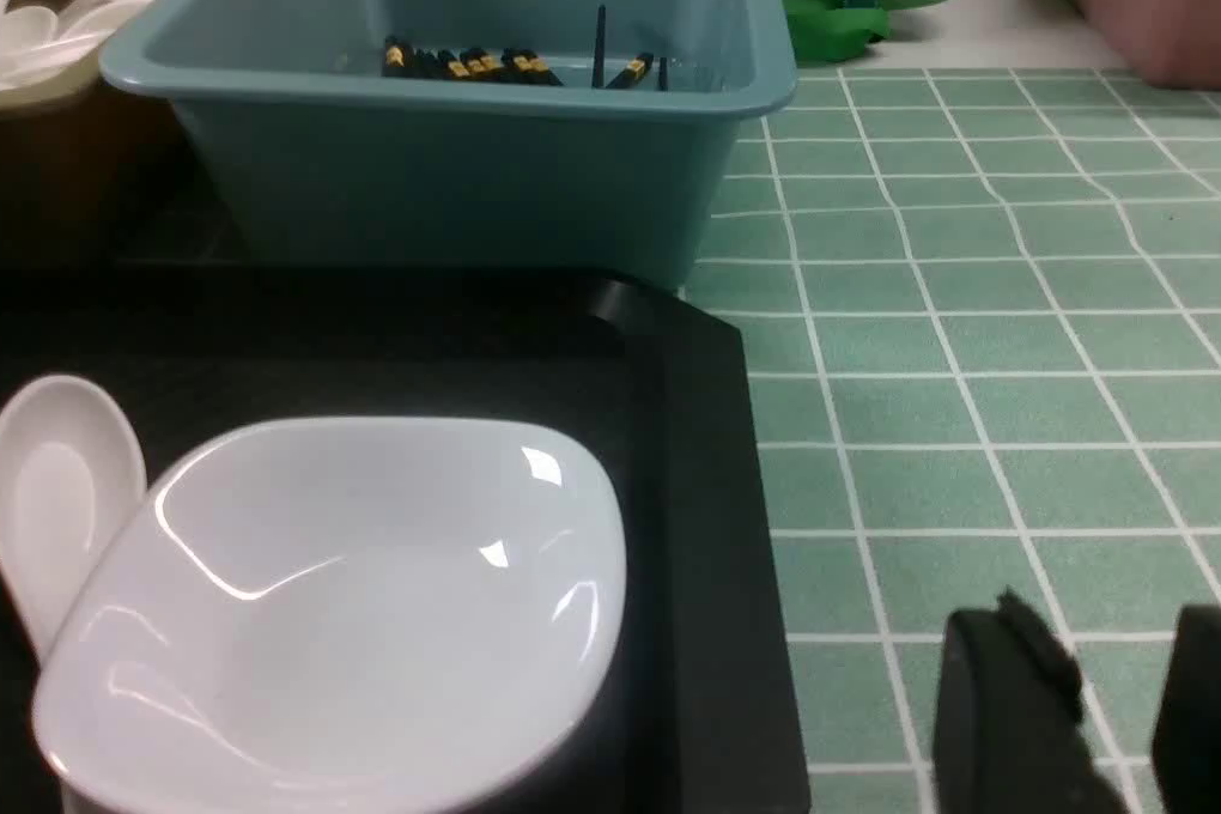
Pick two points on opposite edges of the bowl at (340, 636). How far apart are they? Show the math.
Real size ≈ 12.5 cm
Edge pixels: (69, 617), (623, 612)
Size in pixels = √((623 − 69)² + (617 − 612)²) = 554 px
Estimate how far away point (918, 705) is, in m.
0.267
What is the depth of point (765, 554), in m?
0.268
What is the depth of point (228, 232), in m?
0.457
